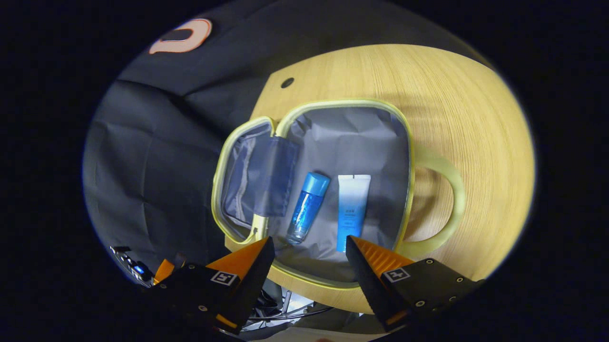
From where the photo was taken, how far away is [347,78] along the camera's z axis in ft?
0.94

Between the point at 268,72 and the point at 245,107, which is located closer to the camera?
the point at 268,72

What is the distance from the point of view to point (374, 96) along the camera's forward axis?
0.810 feet

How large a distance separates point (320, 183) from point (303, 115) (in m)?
0.14

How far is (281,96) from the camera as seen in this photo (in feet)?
1.37

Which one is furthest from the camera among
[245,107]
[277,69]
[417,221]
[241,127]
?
[245,107]

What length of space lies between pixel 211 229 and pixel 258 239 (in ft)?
2.42

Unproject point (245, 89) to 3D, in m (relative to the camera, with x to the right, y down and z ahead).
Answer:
(-0.248, -0.411, 0.505)

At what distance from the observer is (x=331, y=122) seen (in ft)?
0.81

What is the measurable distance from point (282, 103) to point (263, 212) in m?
0.36

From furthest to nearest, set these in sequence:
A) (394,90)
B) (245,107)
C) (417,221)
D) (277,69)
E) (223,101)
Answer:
(245,107), (223,101), (277,69), (394,90), (417,221)

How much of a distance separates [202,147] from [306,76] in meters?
0.69

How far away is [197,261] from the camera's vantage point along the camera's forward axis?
61.3 cm

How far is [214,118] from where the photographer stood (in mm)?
615

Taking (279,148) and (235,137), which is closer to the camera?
(279,148)

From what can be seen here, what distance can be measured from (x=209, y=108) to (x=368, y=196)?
2.395 feet

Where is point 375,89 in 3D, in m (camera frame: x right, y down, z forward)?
(0.149, -0.206, 0.245)

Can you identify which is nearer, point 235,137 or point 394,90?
point 394,90

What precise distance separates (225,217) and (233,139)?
9.82 inches

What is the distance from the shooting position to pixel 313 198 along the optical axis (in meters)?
0.24

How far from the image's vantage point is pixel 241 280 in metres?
0.07

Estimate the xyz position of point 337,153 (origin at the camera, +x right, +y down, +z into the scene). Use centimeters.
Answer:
(5.7, -4.5, 25.8)

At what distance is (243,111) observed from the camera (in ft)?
2.13
